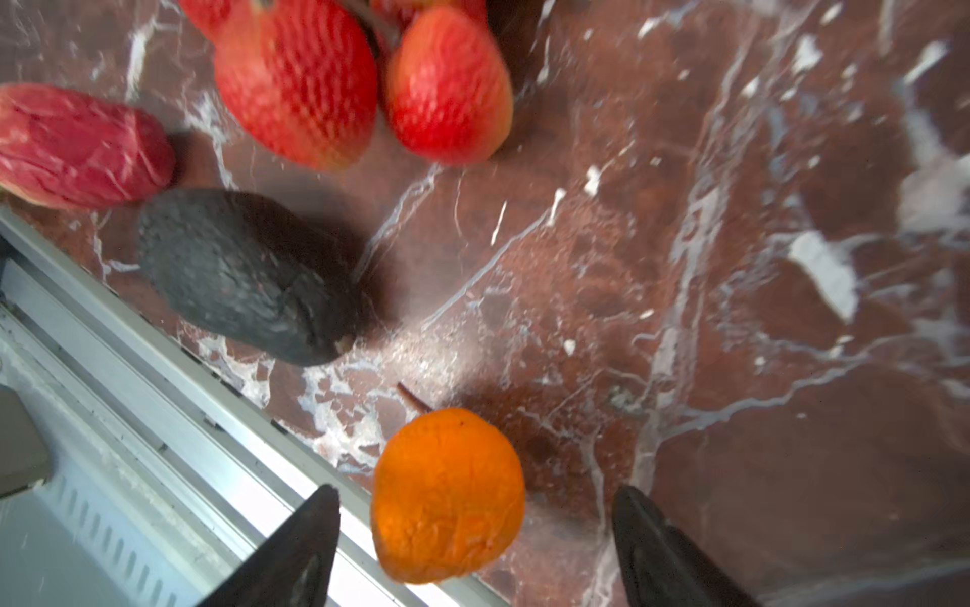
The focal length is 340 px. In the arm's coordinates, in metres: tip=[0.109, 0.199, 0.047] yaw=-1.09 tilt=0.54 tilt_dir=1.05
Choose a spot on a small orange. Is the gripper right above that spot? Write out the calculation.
Small orange: at (446, 493)
Going straight down, the gripper lands at: (469, 500)
Error right in the picture ~ -0.006 m
Error up in the picture ~ 0.002 m
Picture right, in the arm's axes = (cos(yaw), sin(yaw)) = (cos(-1.09), sin(-1.09)) = (0.462, -0.887)
Picture up, in the arm's axes = (-sin(yaw), cos(yaw)) = (0.887, 0.462)
Move = error right * picture right + error up * picture up = -0.006 * (0.462, -0.887) + 0.002 * (0.887, 0.462) = (-0.001, 0.006) m
Goal = tip + move = (0.109, 0.199) + (-0.001, 0.006) = (0.108, 0.205) m
Length of the move = sqrt((-0.001)**2 + 0.006**2) = 0.006 m
Lined up (within 0.02 m)? 0.006 < 0.02, so yes
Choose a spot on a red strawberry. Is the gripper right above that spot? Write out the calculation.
Red strawberry: at (299, 79)
Going straight down, the gripper lands at: (469, 500)
Error right in the picture ~ -0.028 m
Error up in the picture ~ 0.096 m
Picture right, in the arm's axes = (cos(yaw), sin(yaw)) = (cos(-1.09), sin(-1.09)) = (0.462, -0.887)
Picture up, in the arm's axes = (-sin(yaw), cos(yaw)) = (0.887, 0.462)
Move = error right * picture right + error up * picture up = -0.028 * (0.462, -0.887) + 0.096 * (0.887, 0.462) = (0.072, 0.069) m
Goal = tip + move = (0.109, 0.199) + (0.072, 0.069) = (0.181, 0.268) m
Length of the move = sqrt(0.072**2 + 0.069**2) = 0.100 m
Lined up (within 0.02 m)? 0.100 >= 0.02, so no
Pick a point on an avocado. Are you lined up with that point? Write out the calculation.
Avocado: at (246, 273)
Going straight down, the gripper lands at: (469, 500)
Error right in the picture ~ -0.073 m
Error up in the picture ~ 0.059 m
Picture right, in the arm's axes = (cos(yaw), sin(yaw)) = (cos(-1.09), sin(-1.09)) = (0.462, -0.887)
Picture up, in the arm's axes = (-sin(yaw), cos(yaw)) = (0.887, 0.462)
Move = error right * picture right + error up * picture up = -0.073 * (0.462, -0.887) + 0.059 * (0.887, 0.462) = (0.019, 0.092) m
Goal = tip + move = (0.109, 0.199) + (0.019, 0.092) = (0.128, 0.291) m
Length of the move = sqrt(0.019**2 + 0.092**2) = 0.094 m
Lined up (within 0.02 m)? 0.094 >= 0.02, so no
